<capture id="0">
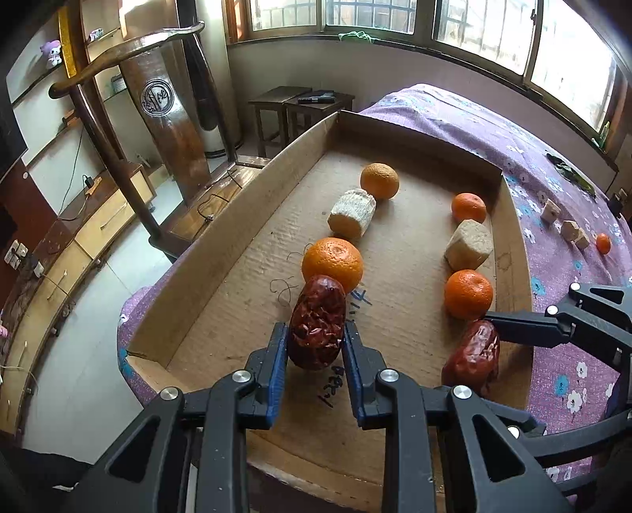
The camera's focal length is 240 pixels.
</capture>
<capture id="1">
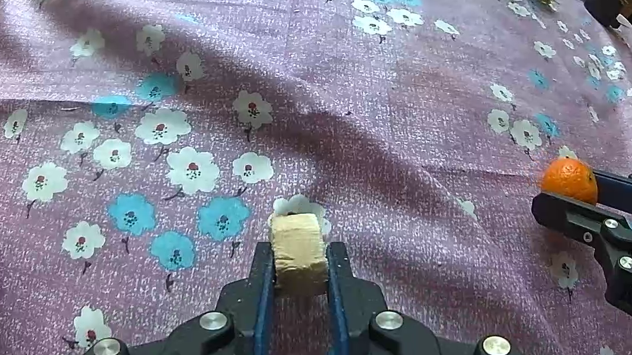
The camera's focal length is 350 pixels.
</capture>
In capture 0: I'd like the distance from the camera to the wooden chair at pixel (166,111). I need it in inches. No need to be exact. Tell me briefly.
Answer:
I'd say 17 inches.
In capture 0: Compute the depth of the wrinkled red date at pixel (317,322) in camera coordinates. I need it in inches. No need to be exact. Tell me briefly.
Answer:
I'd say 4 inches.
